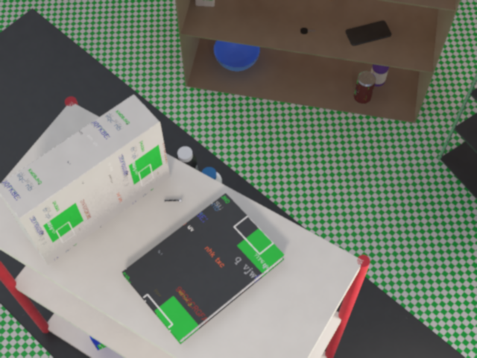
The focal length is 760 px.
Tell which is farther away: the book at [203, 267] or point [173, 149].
point [173, 149]

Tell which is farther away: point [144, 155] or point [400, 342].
point [400, 342]

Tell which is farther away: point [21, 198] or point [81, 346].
point [81, 346]

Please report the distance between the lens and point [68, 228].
100.0 centimetres

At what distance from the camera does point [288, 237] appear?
105.0 centimetres

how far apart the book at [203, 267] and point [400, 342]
61.8 centimetres

